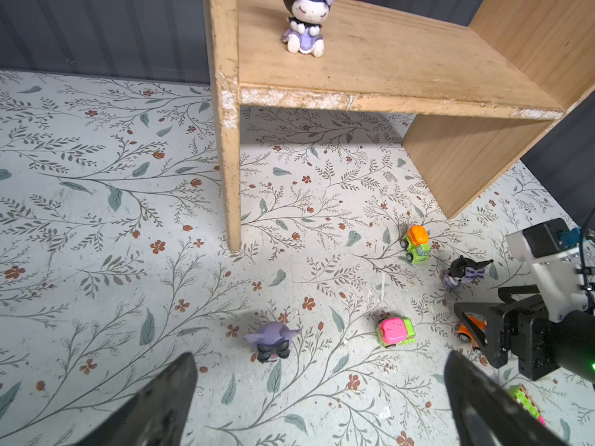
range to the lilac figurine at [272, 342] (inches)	9
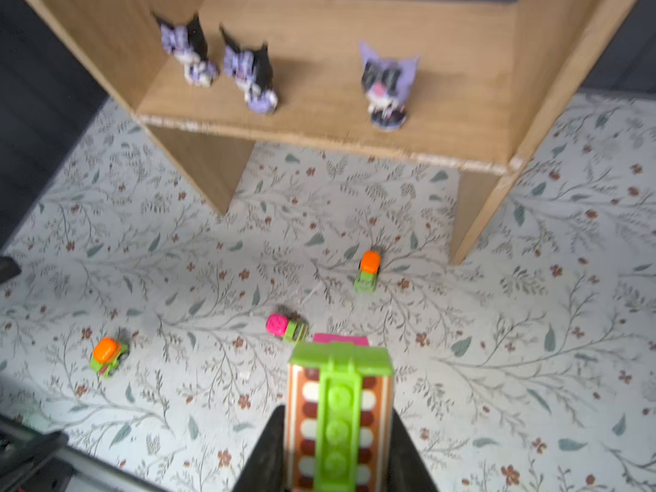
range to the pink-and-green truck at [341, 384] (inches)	3
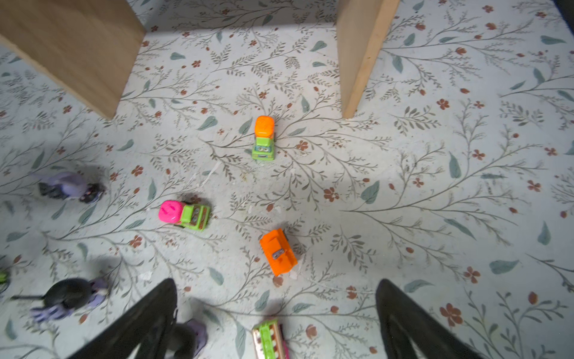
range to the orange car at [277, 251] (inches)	8
